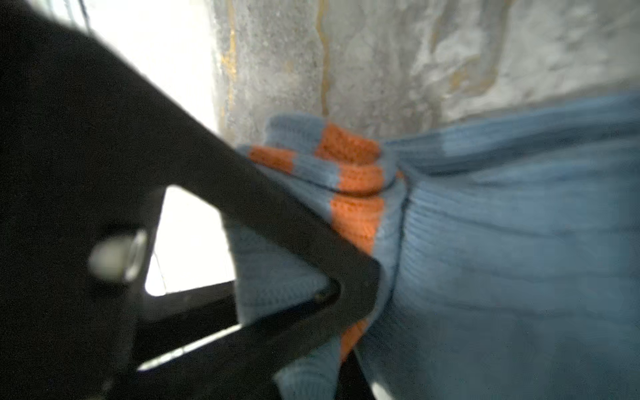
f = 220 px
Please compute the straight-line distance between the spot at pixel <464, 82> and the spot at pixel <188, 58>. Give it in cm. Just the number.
12.0

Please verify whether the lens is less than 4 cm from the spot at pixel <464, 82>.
no

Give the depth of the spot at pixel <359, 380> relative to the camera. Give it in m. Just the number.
0.059

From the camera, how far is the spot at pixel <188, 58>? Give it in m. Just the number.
0.112

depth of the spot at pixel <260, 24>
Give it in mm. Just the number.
89

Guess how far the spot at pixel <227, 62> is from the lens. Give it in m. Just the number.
0.100

